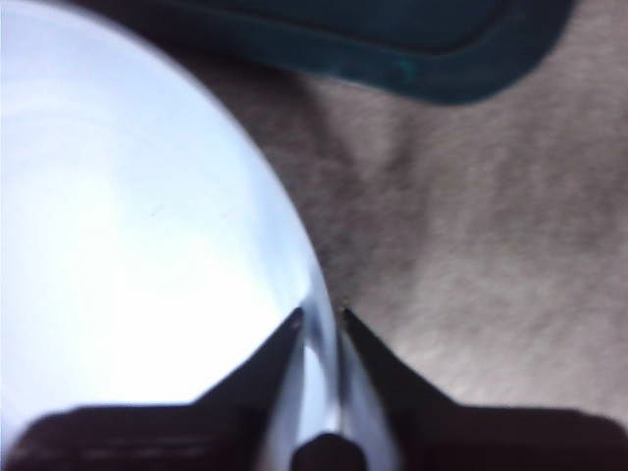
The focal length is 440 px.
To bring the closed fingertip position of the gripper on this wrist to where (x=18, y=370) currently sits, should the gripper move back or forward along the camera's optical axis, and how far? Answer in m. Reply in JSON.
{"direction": "forward", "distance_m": 0.026}

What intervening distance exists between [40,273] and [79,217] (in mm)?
27

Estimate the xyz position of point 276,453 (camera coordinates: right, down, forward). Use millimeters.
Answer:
(-9, 44, 88)

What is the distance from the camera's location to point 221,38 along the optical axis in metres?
0.12

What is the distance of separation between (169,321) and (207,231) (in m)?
0.03

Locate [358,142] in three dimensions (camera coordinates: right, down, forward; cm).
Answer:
(1.0, -2.5, 12.0)

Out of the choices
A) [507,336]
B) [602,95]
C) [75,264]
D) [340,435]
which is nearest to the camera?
[340,435]

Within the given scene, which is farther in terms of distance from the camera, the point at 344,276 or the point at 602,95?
the point at 344,276

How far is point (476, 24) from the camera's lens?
0.336 feet

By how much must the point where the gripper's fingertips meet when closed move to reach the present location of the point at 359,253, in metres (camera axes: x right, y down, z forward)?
(0.011, -0.020, -0.006)

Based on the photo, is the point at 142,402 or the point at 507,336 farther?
the point at 142,402

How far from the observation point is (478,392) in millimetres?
130

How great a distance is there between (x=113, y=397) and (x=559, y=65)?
0.556 feet

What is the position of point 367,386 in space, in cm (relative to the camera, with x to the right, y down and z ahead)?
(0.9, 3.1, 8.9)

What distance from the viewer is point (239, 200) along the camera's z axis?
126 mm

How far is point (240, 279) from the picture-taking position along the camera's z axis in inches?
5.26

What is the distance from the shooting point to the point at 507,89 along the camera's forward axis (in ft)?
0.35

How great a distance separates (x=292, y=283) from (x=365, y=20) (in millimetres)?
72

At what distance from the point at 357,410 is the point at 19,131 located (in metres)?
0.13

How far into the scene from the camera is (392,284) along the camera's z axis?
128 mm

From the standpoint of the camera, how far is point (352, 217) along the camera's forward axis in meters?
0.13

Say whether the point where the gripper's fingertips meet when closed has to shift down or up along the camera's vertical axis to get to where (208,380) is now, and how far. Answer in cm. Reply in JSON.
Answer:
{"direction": "down", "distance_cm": 2.2}

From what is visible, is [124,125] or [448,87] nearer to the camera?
[448,87]

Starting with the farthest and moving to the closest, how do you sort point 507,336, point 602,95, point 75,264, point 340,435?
point 75,264
point 507,336
point 602,95
point 340,435

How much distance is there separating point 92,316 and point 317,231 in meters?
0.08

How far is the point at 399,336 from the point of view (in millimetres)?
132

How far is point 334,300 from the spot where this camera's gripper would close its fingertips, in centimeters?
0.7
